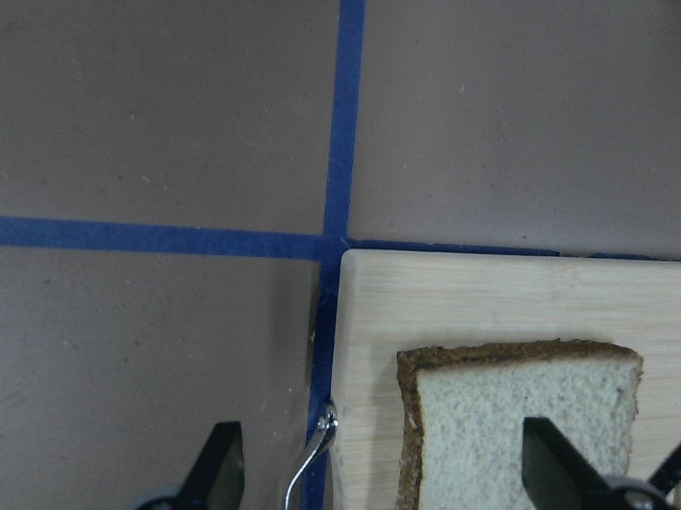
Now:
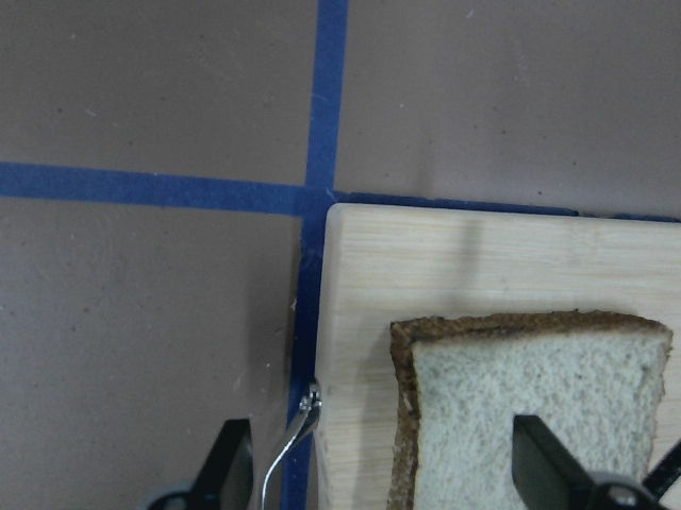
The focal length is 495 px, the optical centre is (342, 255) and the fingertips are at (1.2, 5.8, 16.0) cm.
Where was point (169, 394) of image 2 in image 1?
[205, 416]
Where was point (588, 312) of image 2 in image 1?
[569, 341]
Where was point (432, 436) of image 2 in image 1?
[434, 451]
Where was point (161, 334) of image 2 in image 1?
[199, 363]
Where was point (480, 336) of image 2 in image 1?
[474, 363]
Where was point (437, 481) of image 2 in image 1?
[439, 491]
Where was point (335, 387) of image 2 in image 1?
[349, 408]
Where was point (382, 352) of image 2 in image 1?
[390, 377]
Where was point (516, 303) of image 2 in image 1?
[505, 334]
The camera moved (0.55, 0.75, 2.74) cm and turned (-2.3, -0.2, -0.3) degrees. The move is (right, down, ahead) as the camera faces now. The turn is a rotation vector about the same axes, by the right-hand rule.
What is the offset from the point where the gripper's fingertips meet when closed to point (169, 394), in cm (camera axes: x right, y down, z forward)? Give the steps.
Same point in image 1: (205, 416)
Lens distortion: small
Corrected for the turn = (205, 416) rotated by (2.3, 0.2, 0.3) degrees = (208, 393)
Shift in x = 208 - 169 = 39 px
Pixels from centre = 208 - 342 = -134 px
Depth = (focal length · move right - pixels from centre · move ahead) / shift = (495 · 0.55 - (-134) · 2.74) / 39 = (272.25 - (-367.16)) / 39 = 639.41 / 39 = 16.4 cm
Right of the camera = (x - centre x) · depth / focal length = (169 - 342) · 16.4 / 495 = -5.7 cm
Down from the camera = (y - centre y) · depth / focal length = (394 - 255) · 16.4 / 495 = 4.6 cm
Offset = (right, down, depth) - fingertips = (-5.7, 4.6, 16.4) - (1.2, 5.8, 16.0) = (-6.9, -1.2, 0.4) cm
Between the fingers? no
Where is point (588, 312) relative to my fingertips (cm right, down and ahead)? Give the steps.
Same point in image 1: (569, 341)
Lens distortion: small
Corrected for the turn = (569, 341) rotated by (2.3, 0.2, 0.3) degrees = (569, 322)
Shift in x = 569 - 588 = -19 px
Pixels from centre = 569 - 342 = 227 px
Depth = (focal length · move right - pixels from centre · move ahead) / shift = (495 · 0.55 - 227 · 2.74) / (-19) = (272.25 - 621.98) / (-19) = -349.73 / (-19) = 18.4 cm
Right of the camera = (x - centre x) · depth / focal length = (588 - 342) · 18.4 / 495 = 9.1 cm
Down from the camera = (y - centre y) · depth / focal length = (312 - 255) · 18.4 / 495 = 2.1 cm
Offset = (right, down, depth) - fingertips = (9.1, 2.1, 18.4) - (1.2, 5.8, 16.0) = (7.9, -3.7, 2.4) cm
Between the fingers? no
